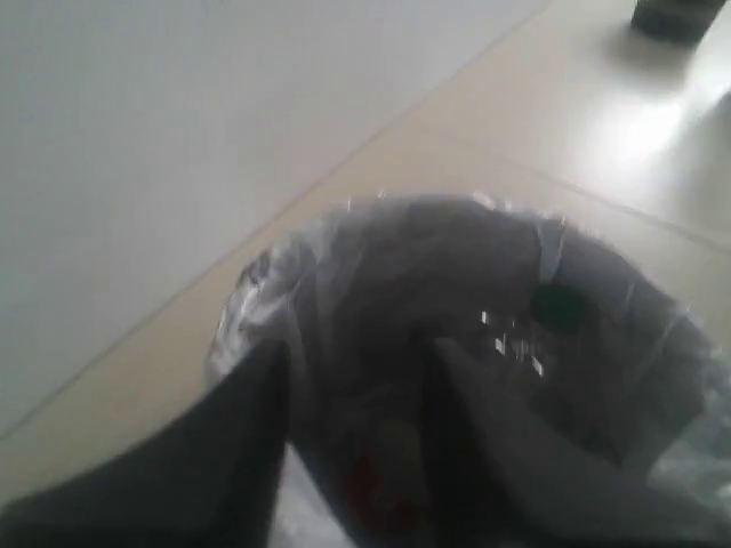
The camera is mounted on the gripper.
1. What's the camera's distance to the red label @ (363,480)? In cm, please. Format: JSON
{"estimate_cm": 43.0}
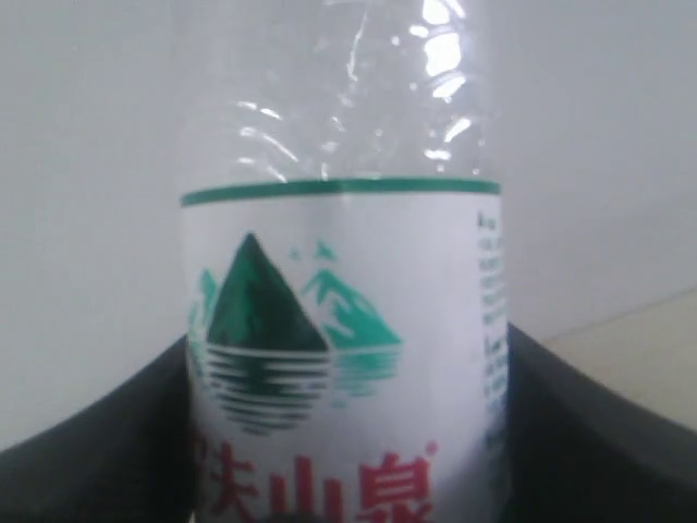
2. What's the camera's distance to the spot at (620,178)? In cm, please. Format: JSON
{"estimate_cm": 48.0}
